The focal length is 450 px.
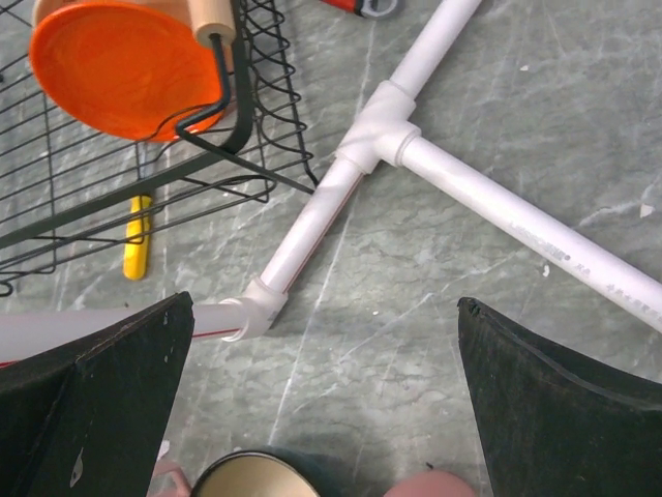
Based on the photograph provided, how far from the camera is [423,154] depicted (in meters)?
0.327

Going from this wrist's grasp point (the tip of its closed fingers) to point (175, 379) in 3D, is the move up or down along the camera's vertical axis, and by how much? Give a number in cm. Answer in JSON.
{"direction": "down", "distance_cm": 2.1}

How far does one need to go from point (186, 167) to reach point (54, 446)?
7.43 inches

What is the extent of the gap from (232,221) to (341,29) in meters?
0.198

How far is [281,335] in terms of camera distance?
385mm

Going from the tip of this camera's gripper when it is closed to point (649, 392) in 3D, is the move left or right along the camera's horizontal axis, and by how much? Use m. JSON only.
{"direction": "right", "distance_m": 0.053}

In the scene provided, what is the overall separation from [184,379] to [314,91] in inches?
11.33

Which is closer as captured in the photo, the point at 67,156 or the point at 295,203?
the point at 295,203

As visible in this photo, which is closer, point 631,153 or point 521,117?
point 631,153

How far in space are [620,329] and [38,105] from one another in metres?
0.631

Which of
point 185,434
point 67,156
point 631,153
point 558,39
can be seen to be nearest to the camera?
point 631,153

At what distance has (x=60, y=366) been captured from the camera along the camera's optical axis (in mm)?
86

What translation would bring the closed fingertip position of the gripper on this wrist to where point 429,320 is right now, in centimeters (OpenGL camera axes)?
(7.8, -3.7, -19.1)

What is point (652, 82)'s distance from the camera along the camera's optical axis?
0.994 ft

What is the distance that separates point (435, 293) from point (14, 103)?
55.2 cm

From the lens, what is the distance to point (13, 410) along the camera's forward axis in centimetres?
7.0

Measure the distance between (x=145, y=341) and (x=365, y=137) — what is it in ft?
0.854

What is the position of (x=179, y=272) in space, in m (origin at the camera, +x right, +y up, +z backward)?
(-0.145, -0.023, -0.431)

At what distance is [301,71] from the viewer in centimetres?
40.6

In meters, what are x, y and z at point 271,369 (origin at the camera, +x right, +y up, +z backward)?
(-0.051, -0.103, -0.385)

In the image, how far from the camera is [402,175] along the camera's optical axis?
360 mm

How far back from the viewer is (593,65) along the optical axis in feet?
1.043

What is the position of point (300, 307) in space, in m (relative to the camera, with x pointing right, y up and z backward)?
(-0.026, -0.049, -0.381)

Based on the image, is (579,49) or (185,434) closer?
(579,49)

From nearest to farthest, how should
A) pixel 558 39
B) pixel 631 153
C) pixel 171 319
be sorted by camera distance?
pixel 171 319 → pixel 631 153 → pixel 558 39

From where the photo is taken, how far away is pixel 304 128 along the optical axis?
0.373m

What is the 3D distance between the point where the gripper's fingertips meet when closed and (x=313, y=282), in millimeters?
230
